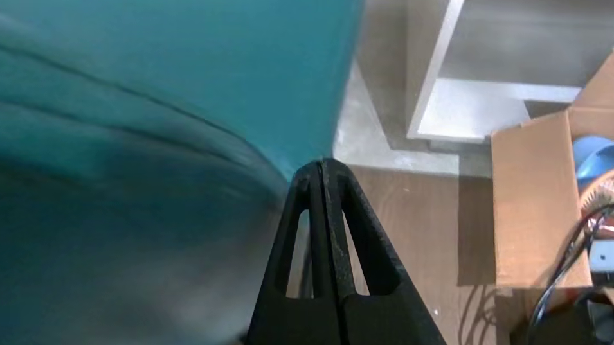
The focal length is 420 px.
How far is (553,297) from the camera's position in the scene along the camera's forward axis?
61.3cm

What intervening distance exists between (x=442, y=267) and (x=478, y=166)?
0.817 ft

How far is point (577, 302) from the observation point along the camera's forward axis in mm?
569

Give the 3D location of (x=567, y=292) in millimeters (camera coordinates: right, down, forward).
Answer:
(364, 169, 589)

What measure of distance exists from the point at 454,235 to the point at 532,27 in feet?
1.651

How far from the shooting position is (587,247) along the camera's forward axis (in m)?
0.588

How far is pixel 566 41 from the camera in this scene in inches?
36.60

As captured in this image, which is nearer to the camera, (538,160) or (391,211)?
(538,160)

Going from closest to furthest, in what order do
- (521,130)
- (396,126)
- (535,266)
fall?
1. (535,266)
2. (521,130)
3. (396,126)

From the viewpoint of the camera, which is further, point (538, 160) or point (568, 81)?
point (568, 81)

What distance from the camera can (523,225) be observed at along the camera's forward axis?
0.659 metres

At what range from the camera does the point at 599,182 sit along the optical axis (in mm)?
675

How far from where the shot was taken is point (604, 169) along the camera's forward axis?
2.365ft

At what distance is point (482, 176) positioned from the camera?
0.913 m

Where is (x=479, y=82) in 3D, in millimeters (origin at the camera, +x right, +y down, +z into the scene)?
(356, -186, 886)

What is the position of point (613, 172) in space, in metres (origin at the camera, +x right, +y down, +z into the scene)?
(0.481, 0.001, 0.673)

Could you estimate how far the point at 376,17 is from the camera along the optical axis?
1.156 meters

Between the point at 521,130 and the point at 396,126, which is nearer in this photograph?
the point at 521,130

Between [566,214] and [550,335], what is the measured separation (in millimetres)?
179

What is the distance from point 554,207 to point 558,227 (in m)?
0.036

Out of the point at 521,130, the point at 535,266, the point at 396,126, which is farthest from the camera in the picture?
the point at 396,126

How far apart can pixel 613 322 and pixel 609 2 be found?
721 mm

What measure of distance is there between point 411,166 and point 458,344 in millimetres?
370
